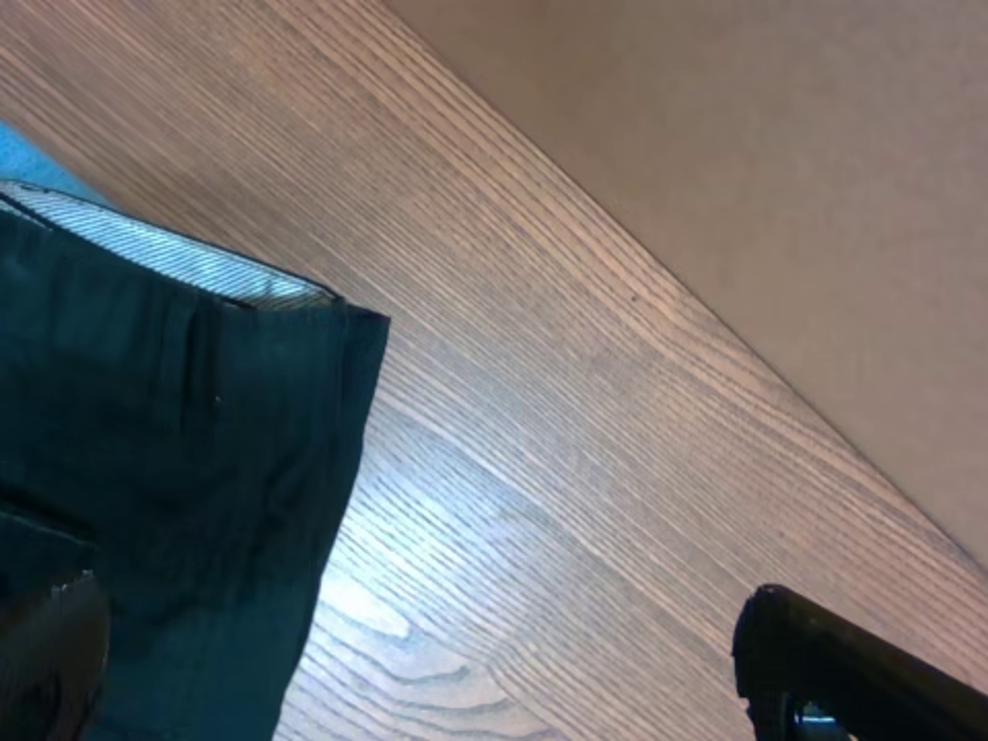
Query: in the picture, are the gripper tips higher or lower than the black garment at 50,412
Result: The gripper tips are lower in the picture.
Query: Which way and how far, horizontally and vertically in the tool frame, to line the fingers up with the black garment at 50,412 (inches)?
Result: Go 5.3 in to the left and 1.8 in down.
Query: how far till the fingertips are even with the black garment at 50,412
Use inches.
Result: 5.4 in ahead.
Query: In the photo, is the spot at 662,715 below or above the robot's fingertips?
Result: In the photo, the spot at 662,715 is below the robot's fingertips.
